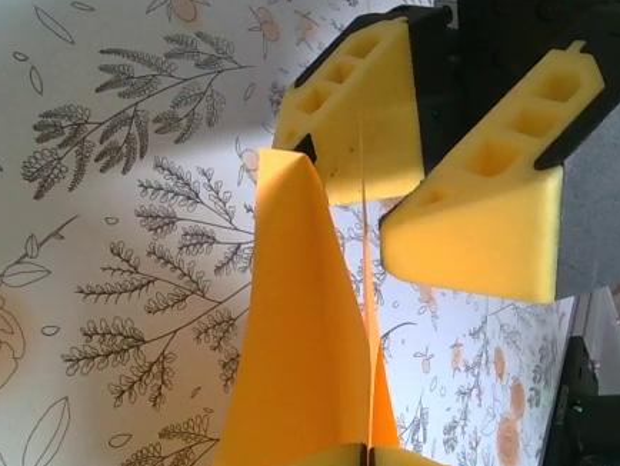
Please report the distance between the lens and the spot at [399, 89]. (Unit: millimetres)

170

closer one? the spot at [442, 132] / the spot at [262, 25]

spot at [442, 132]

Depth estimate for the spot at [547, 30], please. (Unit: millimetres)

150

